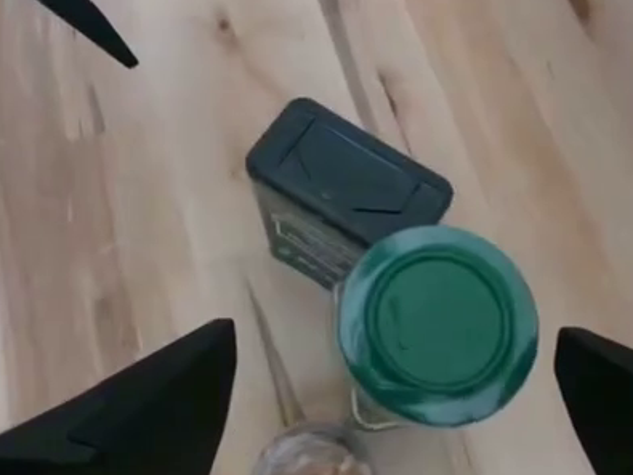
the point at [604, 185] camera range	9 in
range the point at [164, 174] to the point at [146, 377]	7 in
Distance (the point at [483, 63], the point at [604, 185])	3 in
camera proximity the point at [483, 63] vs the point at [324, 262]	the point at [324, 262]
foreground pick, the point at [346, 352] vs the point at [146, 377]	the point at [146, 377]
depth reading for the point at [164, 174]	10 in
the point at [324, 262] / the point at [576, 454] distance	5 in
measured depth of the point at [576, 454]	8 in
